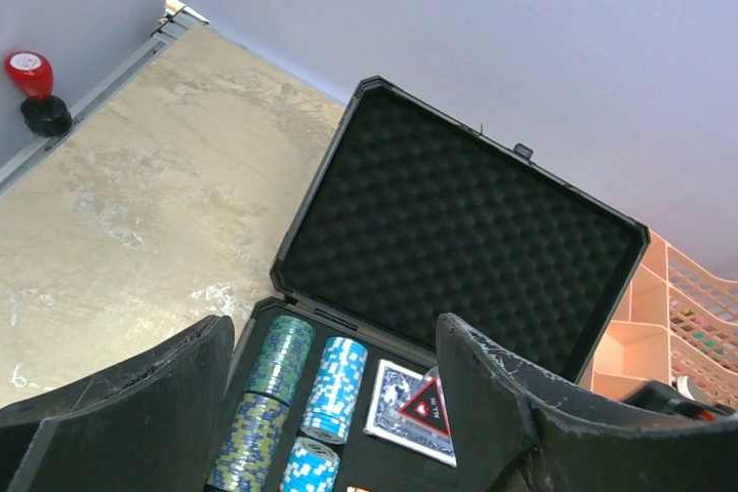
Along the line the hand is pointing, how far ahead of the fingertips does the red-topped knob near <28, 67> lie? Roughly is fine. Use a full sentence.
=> To be level with the red-topped knob near <28, 67>, the gripper must still advance 31 cm.
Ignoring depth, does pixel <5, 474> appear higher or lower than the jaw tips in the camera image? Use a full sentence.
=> Pixel <5, 474> is lower in the camera image.
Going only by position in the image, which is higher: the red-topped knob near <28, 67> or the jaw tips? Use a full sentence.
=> The red-topped knob near <28, 67> is higher in the image.
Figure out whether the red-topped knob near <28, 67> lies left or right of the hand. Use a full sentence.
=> With the gripper as reference, the red-topped knob near <28, 67> sits to the left.
